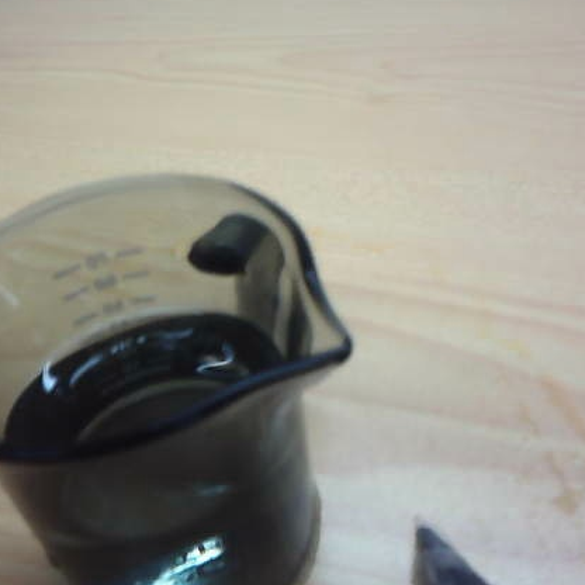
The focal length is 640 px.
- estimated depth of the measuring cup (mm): 154
